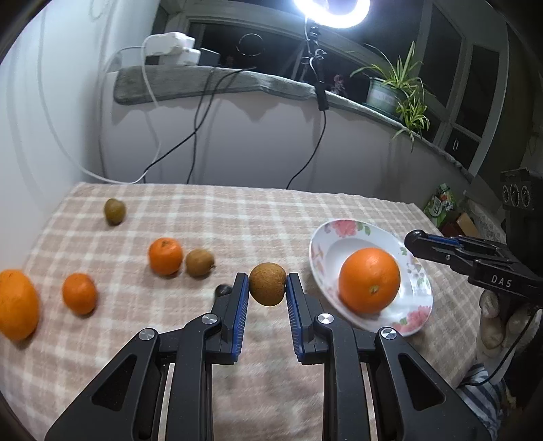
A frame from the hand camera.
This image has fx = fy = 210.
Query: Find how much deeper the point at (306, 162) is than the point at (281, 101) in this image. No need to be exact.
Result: 0.12 m
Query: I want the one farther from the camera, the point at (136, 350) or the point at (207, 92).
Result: the point at (207, 92)
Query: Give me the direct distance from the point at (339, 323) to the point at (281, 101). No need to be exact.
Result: 0.44 m
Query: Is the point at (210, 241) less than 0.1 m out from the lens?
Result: no
